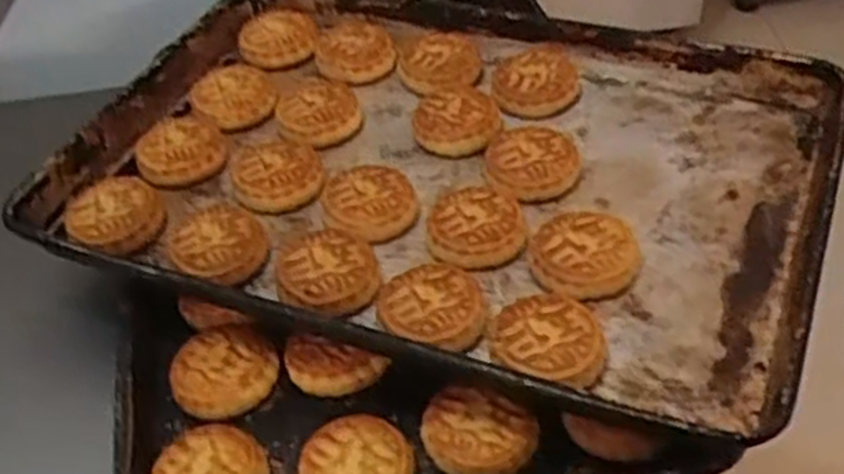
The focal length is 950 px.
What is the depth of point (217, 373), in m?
0.69
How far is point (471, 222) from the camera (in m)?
0.71
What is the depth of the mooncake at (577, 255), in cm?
69.4
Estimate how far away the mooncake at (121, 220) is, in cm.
77.8
